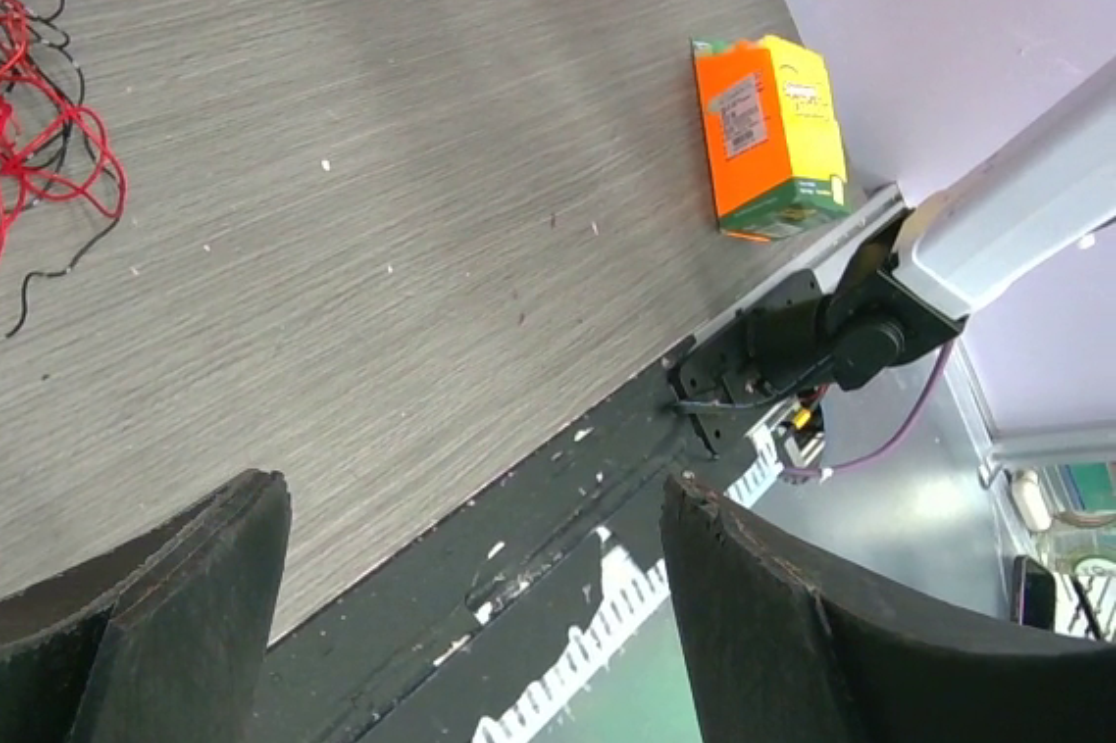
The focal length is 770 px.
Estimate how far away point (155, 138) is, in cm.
34.9
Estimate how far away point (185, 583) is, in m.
0.097
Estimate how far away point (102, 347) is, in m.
0.323
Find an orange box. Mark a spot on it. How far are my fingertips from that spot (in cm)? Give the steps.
Where the fingertips would meet: pixel (473, 492), depth ≈ 14.9 cm
Orange box: pixel (773, 130), depth ≈ 53.4 cm
Forward = object depth - fingertip depth = 53.4 - 14.9 = 38.5 cm
Right of the fingertips ≈ 20.1 cm
Down from the fingertips ≈ -20.5 cm
Straight-line distance = √(forward² + right² + down²) = √(38.5² + 20.1² + (-20.5)²) = 48.0 cm
